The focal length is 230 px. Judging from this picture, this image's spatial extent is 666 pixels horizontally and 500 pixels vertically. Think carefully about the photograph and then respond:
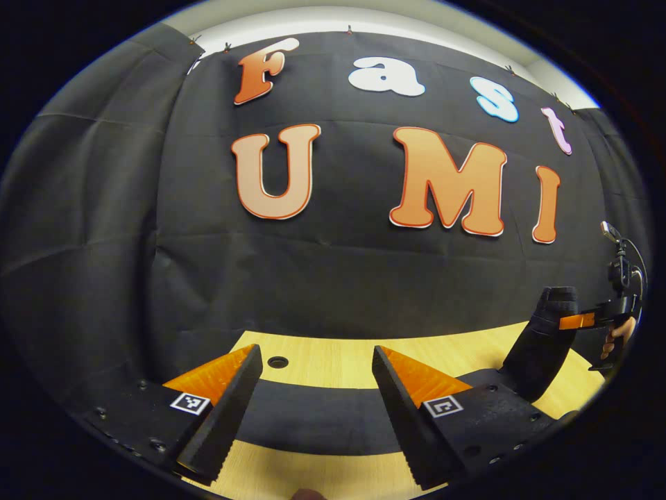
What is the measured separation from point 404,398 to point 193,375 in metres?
0.103

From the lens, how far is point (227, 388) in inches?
2.97

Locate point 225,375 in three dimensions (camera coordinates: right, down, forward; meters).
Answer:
(-0.054, 0.074, 0.088)

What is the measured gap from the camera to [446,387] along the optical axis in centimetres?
7.8

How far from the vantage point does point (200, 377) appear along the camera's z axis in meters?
0.080

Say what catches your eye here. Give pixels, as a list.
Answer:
- dark jeans [306, 420]
- wooden table [320, 364]

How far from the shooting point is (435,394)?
0.240ft

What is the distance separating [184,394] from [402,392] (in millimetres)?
97

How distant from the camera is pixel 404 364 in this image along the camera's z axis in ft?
0.353

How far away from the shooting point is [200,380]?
0.251ft

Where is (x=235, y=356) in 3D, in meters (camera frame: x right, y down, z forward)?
(-0.058, 0.074, 0.111)

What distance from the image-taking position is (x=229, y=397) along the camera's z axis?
7.0 centimetres

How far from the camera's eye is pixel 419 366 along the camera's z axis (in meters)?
0.104
